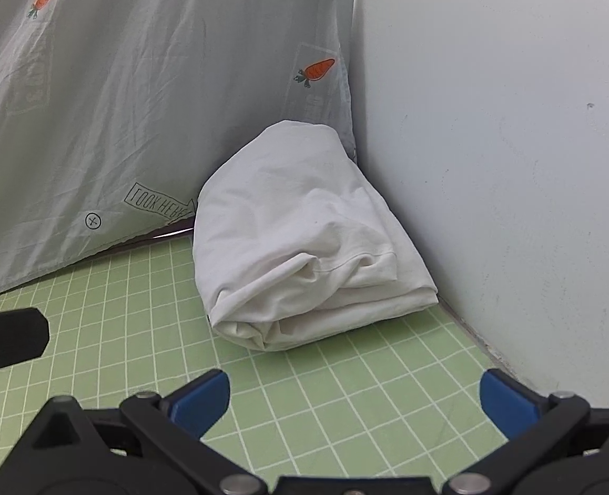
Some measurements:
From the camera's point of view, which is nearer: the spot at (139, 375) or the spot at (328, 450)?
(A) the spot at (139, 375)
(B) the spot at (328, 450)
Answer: B
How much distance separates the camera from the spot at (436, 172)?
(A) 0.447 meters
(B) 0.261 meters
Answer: A
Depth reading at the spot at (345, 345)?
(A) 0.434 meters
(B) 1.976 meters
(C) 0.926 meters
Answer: A
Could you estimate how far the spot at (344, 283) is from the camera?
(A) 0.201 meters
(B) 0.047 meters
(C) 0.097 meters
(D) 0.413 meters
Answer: D
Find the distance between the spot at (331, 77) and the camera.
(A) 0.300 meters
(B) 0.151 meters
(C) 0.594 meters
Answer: C
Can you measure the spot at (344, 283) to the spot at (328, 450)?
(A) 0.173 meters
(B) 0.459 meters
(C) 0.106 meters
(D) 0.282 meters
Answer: A
